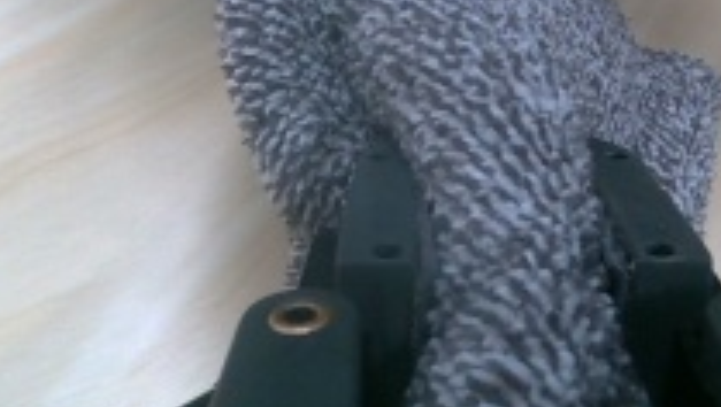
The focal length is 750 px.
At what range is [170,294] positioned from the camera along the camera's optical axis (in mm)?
143

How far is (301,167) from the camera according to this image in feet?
0.297

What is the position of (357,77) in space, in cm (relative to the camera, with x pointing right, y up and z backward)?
(0.0, 1.5, -9.0)

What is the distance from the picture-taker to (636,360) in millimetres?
64

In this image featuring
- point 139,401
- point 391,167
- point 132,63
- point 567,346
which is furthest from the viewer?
point 132,63

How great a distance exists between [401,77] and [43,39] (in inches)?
4.55

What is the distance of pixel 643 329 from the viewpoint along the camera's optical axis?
0.063 metres

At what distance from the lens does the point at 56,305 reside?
0.453 ft

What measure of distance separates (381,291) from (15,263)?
9.9 cm

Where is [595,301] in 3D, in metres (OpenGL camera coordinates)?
(0.020, -0.008, -0.063)

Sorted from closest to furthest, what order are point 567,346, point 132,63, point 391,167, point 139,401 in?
point 567,346 < point 391,167 < point 139,401 < point 132,63

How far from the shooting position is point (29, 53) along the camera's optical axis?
0.542 feet

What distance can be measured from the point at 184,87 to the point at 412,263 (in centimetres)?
11.6

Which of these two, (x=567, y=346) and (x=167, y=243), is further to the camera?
(x=167, y=243)

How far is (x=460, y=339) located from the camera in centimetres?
6.2

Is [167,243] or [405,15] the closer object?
[405,15]

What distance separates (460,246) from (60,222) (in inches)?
4.02

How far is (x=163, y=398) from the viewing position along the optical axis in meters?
0.133

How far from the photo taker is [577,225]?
0.225 feet

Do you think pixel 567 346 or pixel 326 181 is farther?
pixel 326 181

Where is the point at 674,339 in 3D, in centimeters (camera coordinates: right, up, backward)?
(2.7, -1.2, -6.3)

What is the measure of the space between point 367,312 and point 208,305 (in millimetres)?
84
